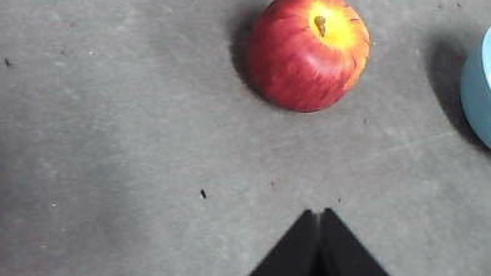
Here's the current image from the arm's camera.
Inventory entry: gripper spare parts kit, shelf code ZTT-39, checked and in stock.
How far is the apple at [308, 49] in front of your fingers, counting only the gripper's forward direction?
About 0.209 metres
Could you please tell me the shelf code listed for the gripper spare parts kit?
The shelf code listed for the gripper spare parts kit is ZTT-39.
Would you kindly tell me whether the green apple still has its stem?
The apple is actually red with some yellow rather than green, and its stem is visible.
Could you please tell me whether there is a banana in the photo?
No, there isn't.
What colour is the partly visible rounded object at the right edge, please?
Light blue
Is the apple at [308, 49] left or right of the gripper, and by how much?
Left: 0.007 metres
